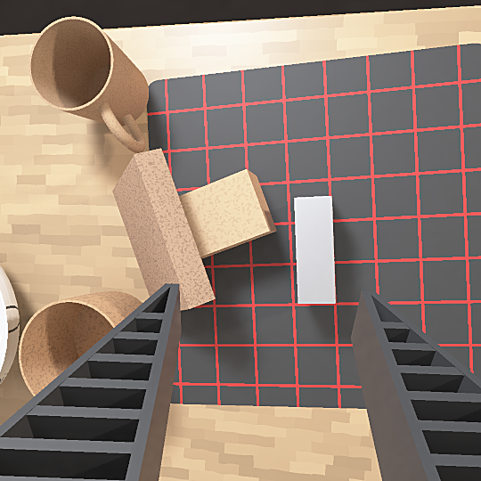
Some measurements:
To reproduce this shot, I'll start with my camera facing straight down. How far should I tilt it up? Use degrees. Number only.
11

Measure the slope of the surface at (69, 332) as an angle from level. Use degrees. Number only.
83

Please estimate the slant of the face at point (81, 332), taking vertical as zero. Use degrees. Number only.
90

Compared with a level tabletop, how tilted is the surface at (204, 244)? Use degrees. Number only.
0

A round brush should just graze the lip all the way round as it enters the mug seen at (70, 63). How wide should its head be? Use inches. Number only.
3

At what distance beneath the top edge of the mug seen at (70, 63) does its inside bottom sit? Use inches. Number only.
3

